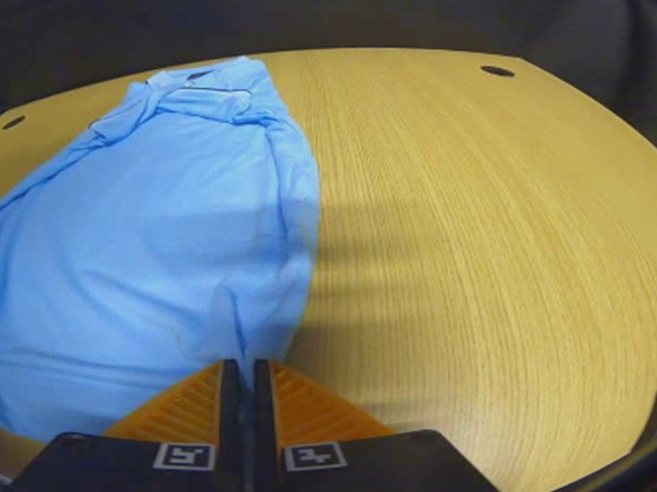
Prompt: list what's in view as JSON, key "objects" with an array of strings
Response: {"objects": ["shirt", "table", "gripper fingers"]}

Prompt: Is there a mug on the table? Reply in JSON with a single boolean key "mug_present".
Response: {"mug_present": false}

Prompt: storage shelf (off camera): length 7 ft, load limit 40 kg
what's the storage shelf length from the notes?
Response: The storage shelf is listed as 7 ft long.

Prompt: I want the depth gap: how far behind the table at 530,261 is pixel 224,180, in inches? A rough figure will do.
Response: around 2 in

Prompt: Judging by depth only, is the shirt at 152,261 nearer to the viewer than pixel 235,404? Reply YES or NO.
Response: NO

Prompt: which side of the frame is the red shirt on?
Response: The shirt is on the left side, but it's light blue, not red.

